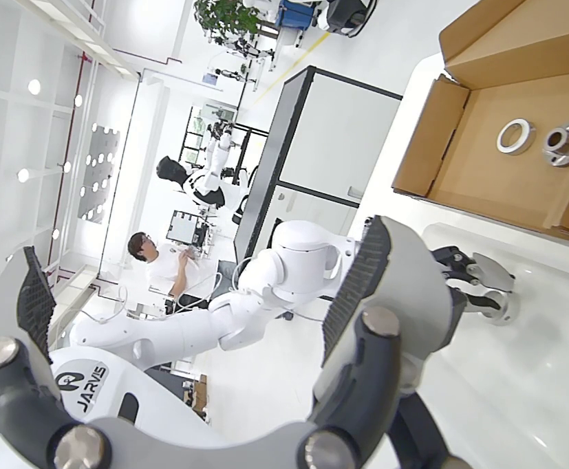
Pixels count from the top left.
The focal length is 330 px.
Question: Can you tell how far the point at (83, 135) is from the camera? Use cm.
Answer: Maybe 541.6 cm.

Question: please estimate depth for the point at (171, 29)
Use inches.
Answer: The camera is 216.0 in from the point at (171, 29).

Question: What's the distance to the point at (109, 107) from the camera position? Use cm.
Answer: 560.0 cm or so.

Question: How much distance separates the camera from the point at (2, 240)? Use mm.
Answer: That's 4017 mm.

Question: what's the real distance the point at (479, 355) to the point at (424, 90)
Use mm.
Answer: Approximately 583 mm.

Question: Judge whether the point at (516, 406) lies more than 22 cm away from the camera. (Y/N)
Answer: Y

